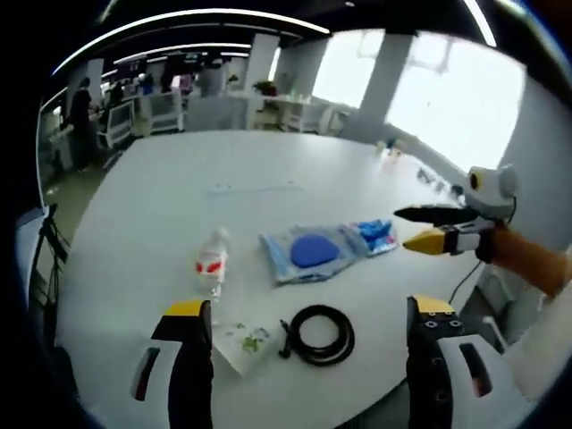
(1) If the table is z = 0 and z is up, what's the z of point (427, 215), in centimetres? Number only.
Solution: 19.8
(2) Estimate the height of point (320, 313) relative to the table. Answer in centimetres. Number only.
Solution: 0.0
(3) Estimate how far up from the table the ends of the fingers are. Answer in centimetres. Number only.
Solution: 18.8
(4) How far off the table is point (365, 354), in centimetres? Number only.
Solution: 0.0
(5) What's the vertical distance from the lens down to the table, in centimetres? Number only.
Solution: 30.5
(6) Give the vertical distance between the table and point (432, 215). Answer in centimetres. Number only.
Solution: 20.2
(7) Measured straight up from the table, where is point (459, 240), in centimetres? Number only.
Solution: 22.3
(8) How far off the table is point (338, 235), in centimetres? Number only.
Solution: 1.6
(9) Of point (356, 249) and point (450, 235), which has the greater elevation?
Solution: point (450, 235)
